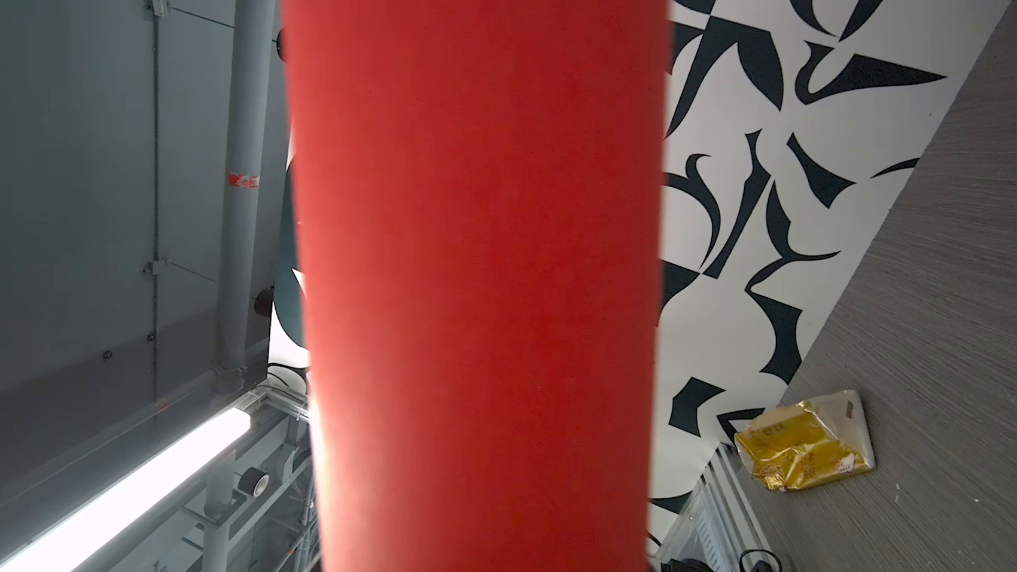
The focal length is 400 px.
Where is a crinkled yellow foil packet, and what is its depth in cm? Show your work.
Position in the image: (806, 443)
Endpoints: (744, 461), (867, 427)
Apparent size = sqrt((867 - 744)^2 + (461 - 427)^2) = 128 px
Actual size: about 14.8 cm
Depth = focal length * actual size / apparent size = 400 * 14.8 / 128 = 46.2 cm
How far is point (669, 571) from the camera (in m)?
0.08
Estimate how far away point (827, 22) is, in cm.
53.1
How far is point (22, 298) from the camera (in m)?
1.95
